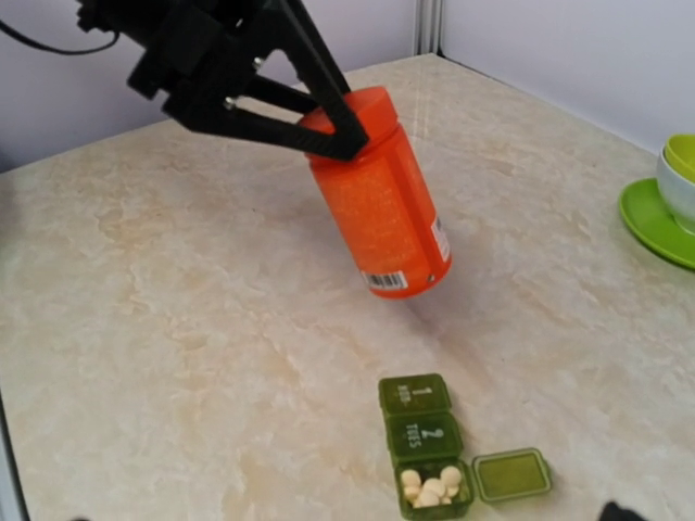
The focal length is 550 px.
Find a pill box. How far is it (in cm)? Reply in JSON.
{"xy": [424, 434], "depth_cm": 29.9}
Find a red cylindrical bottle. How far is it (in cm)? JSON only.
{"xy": [377, 194], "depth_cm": 27.6}
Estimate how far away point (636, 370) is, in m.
0.36
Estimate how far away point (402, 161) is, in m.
0.27
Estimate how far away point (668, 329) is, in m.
0.39
